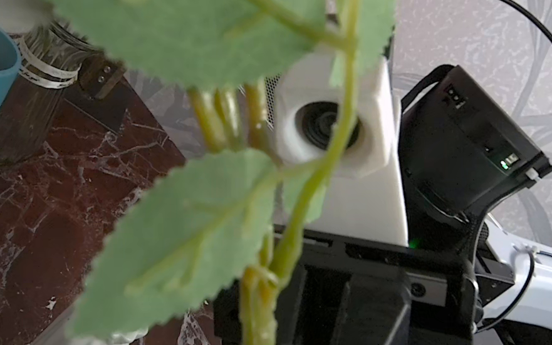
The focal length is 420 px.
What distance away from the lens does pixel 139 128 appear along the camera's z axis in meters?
0.807

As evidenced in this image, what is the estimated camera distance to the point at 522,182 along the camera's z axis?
0.220 meters

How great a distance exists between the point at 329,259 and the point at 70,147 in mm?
594

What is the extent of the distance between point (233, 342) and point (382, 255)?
0.074m

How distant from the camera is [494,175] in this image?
0.685 feet

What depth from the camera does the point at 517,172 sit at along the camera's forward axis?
211mm

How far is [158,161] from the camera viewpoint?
0.793 metres

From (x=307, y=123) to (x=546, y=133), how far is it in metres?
0.767

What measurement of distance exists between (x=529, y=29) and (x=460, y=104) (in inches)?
24.77

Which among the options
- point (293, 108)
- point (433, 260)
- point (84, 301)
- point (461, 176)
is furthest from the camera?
point (461, 176)

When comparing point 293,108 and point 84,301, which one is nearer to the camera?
point 84,301

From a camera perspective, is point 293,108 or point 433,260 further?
point 433,260

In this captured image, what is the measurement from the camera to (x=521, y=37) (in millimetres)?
708

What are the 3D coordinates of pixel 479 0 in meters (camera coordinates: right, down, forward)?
(0.344, -0.276, 0.706)

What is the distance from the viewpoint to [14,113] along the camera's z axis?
1.589 ft

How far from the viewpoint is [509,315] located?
1.156 ft

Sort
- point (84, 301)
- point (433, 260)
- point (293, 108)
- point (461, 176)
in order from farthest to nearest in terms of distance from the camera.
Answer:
point (461, 176) > point (433, 260) > point (293, 108) > point (84, 301)

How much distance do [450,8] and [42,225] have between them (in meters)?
0.709

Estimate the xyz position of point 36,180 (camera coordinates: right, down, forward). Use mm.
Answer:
(-326, 8, 564)

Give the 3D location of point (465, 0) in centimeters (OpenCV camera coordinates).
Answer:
(32.3, -27.8, 71.0)

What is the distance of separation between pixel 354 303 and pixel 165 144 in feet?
2.436

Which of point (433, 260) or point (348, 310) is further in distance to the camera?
point (433, 260)

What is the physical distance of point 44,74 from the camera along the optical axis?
1.522ft
